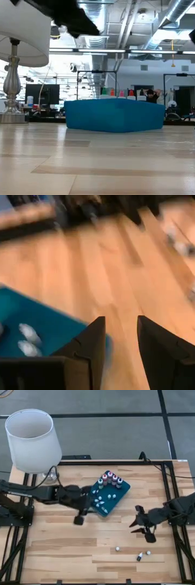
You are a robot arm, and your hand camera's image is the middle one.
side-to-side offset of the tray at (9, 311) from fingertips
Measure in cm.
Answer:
21.5 cm left.
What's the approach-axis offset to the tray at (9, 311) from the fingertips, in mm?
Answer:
232 mm.
